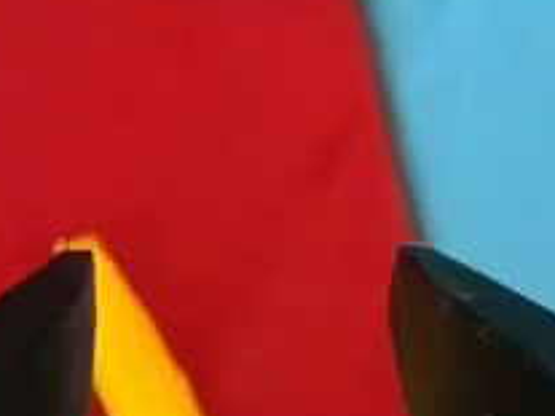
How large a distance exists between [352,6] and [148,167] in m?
0.065

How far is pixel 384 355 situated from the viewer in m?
0.091

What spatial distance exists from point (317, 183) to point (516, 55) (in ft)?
0.209

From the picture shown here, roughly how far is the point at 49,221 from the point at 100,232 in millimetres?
11

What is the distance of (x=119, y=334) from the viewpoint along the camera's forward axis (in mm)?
179

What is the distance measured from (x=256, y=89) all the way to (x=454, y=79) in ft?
0.164

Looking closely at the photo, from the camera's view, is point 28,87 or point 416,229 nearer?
point 28,87

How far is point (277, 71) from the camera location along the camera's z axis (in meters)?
0.204

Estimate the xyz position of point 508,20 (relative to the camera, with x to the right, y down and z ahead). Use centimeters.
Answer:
(5.7, -4.7, 22.6)

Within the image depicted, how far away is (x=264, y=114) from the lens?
20.1 centimetres

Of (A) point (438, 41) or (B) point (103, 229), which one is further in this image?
(A) point (438, 41)

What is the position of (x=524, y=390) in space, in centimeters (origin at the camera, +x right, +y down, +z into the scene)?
(1.8, 1.4, 7.2)

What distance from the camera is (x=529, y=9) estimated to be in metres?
0.229

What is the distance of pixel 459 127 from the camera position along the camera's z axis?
0.216 metres

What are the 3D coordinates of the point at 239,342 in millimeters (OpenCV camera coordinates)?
(-9, 29, 191)

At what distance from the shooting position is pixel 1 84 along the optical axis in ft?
0.609

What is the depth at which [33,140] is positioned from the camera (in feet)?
0.609

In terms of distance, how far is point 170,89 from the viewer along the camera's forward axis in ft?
0.644

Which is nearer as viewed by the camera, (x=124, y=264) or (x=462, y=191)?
(x=124, y=264)

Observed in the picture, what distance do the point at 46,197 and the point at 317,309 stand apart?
2.53 inches

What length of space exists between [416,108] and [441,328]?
0.136 metres
